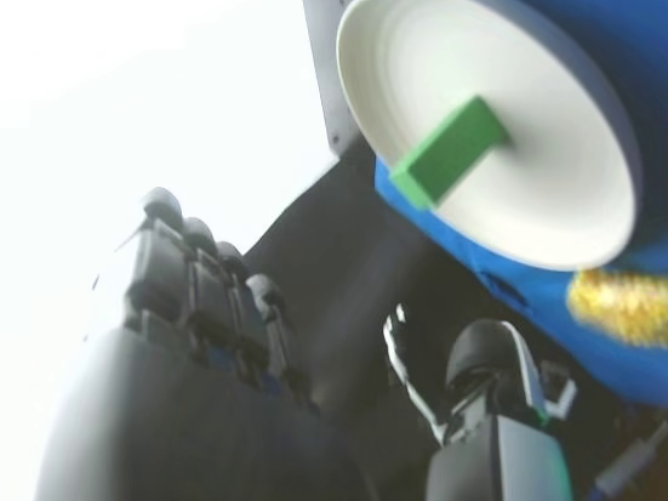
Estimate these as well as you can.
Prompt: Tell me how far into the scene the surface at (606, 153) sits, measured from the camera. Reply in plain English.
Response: From the viewpoint of this photo, the surface at (606, 153) is 19.3 centimeters away.

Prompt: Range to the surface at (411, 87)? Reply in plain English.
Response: The camera is separated from the surface at (411, 87) by 30.0 centimeters.

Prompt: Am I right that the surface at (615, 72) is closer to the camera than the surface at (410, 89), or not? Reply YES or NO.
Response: YES

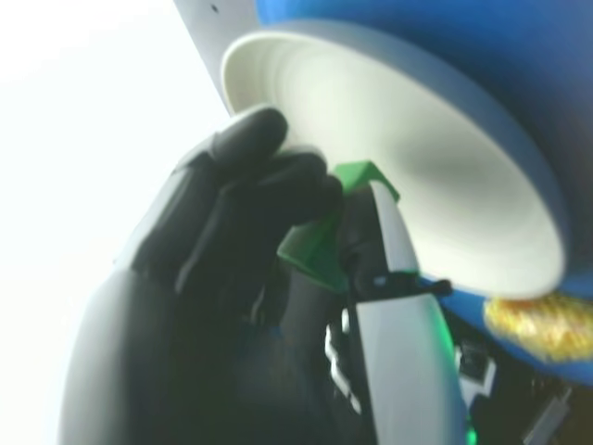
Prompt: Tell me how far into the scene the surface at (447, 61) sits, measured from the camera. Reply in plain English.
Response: From the viewpoint of this photo, the surface at (447, 61) is 12.4 centimeters away.

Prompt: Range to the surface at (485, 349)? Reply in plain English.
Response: The camera is separated from the surface at (485, 349) by 39.7 centimeters.

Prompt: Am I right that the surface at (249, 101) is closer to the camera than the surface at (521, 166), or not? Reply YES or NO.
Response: NO

